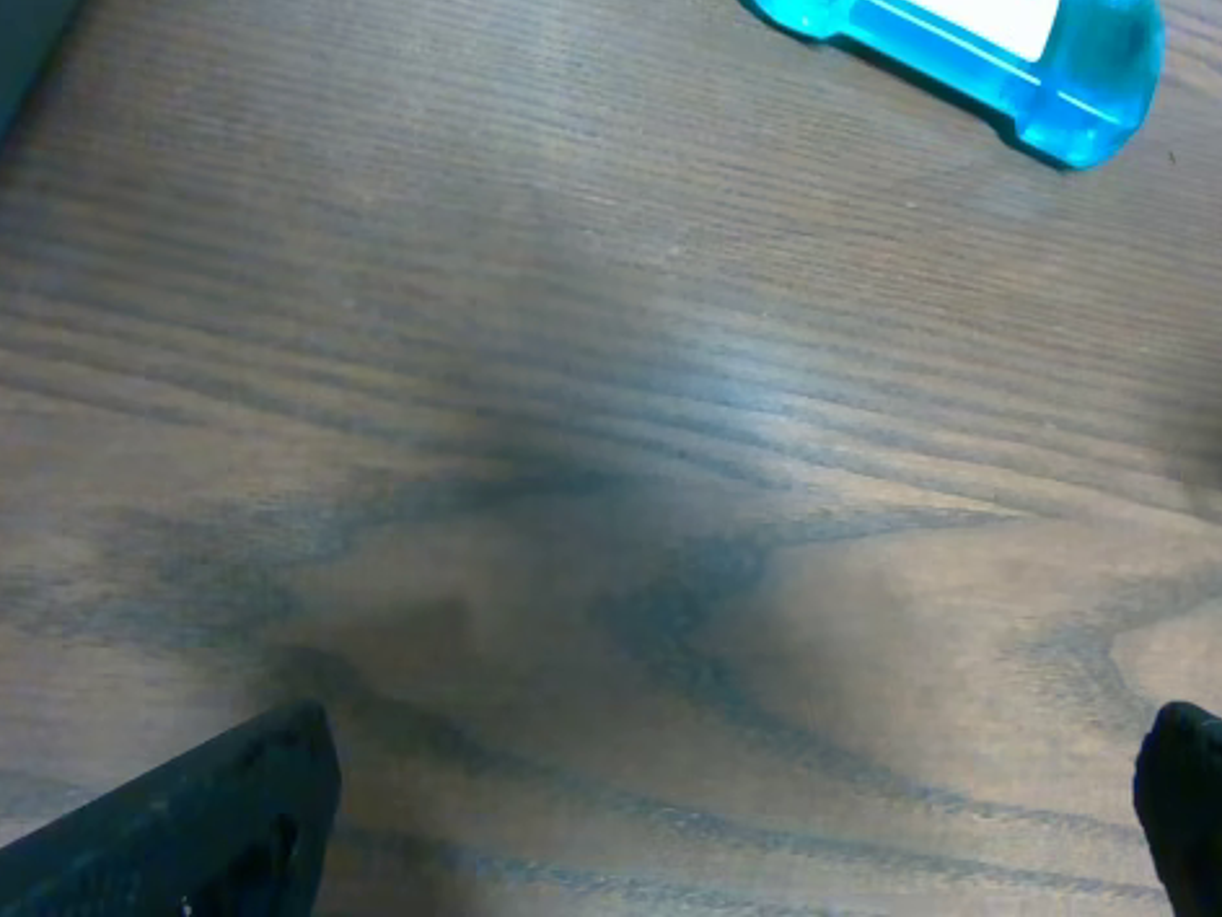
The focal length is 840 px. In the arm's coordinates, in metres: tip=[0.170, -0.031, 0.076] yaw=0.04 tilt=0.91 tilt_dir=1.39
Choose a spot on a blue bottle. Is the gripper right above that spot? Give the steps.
Blue bottle: at (1044, 50)
Going straight down, the gripper lands at: (609, 782)
Gap right in the image ≈ 0.110 m
Gap up in the image ≈ 0.205 m
Image right, in the arm's axes = (cos(yaw), sin(yaw)) = (cos(0.04), sin(0.04)) = (0.999, 0.040)
Image up, in the arm's axes = (-sin(yaw), cos(yaw)) = (-0.040, 0.999)
Move = gap right * image right + gap up * image up = 0.110 * (0.999, 0.040) + 0.205 * (-0.040, 0.999) = (0.102, 0.209) m
New position = tip + move = (0.170, -0.031) + (0.102, 0.209) = (0.272, 0.178) m
Length of the move = sqrt(0.102^2 + 0.209^2) = 0.233 m
Lined up (within 0.02 m)? 0.233 >= 0.02, so no
